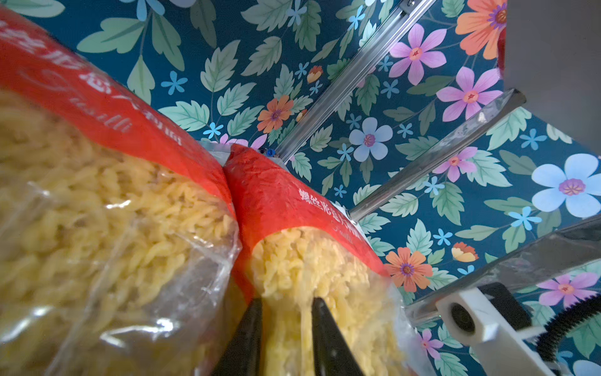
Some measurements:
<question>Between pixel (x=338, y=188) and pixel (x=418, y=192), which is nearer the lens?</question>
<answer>pixel (x=418, y=192)</answer>
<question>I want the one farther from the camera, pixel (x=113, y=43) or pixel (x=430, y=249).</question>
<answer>pixel (x=430, y=249)</answer>
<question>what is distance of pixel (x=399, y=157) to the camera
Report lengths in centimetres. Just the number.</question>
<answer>42.9</answer>
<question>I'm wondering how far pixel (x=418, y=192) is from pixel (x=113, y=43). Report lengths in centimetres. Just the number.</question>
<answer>49.5</answer>
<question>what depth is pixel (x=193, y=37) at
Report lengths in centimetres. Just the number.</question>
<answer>23.2</answer>
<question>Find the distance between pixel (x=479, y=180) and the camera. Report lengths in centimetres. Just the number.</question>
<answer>36.9</answer>
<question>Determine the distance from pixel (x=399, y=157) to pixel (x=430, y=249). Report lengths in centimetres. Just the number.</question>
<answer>18.3</answer>
